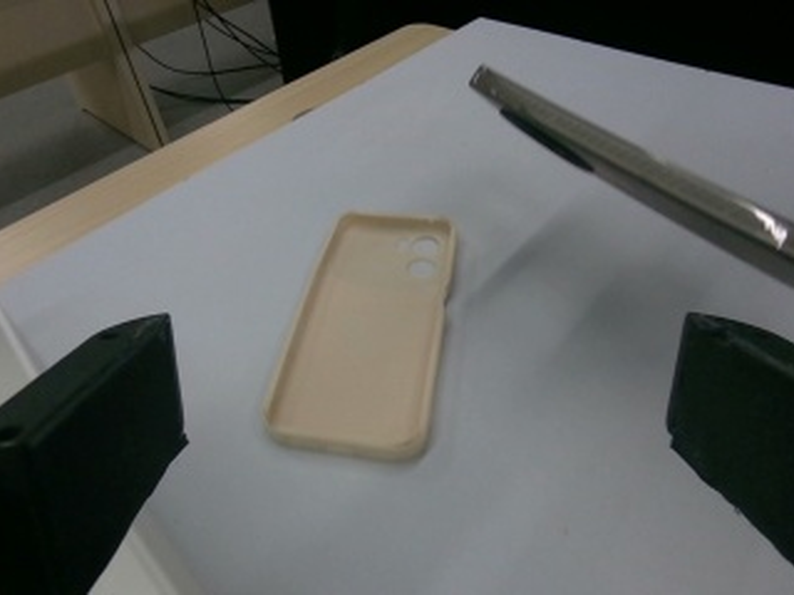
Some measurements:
Would you mind estimating how wide the beige case is?
(A) 4.2 cm
(B) 8.2 cm
-> (B) 8.2 cm
What's the camera's distance to the beige case?
(A) 47.5 cm
(B) 27.6 cm
-> (B) 27.6 cm
